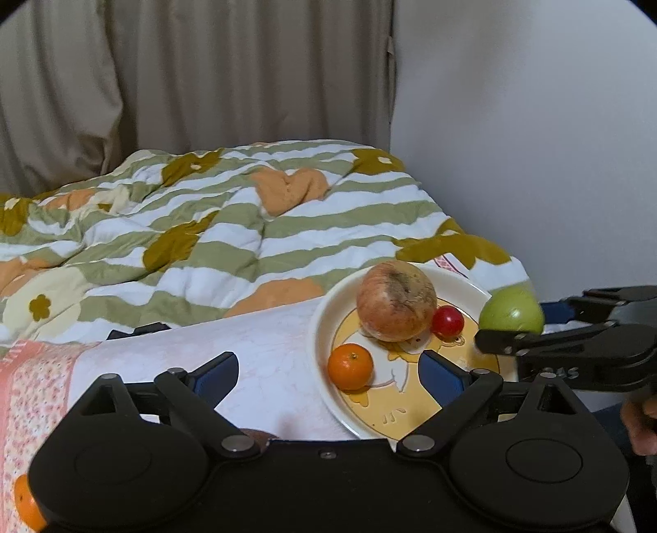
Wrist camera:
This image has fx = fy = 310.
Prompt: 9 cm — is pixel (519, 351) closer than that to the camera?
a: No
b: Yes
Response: a

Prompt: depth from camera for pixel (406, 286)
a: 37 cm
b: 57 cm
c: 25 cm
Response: c

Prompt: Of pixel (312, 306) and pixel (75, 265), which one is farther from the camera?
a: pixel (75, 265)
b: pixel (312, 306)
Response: a

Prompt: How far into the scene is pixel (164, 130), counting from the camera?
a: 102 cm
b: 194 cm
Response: a

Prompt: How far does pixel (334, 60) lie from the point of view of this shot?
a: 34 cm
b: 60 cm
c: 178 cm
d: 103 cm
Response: d

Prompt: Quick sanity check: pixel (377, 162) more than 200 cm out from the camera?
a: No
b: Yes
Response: a

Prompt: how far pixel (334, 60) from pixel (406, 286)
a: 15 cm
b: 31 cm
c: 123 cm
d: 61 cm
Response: c

